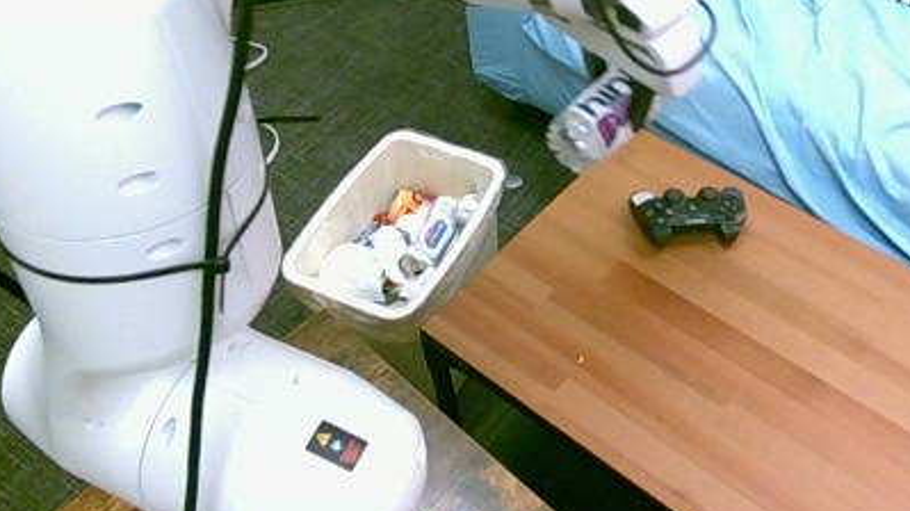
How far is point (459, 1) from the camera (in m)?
0.757
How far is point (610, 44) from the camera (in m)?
0.886
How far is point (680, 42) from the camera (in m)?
0.813
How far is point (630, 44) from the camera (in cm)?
85.5
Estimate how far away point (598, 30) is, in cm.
88.8
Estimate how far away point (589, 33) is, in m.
0.905
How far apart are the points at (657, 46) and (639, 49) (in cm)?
4.3
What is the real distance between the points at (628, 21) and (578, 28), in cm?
12.2
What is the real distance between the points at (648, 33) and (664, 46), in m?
0.023
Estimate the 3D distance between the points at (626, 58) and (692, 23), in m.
0.085
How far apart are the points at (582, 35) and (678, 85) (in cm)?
13.6
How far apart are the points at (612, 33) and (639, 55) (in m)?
0.039
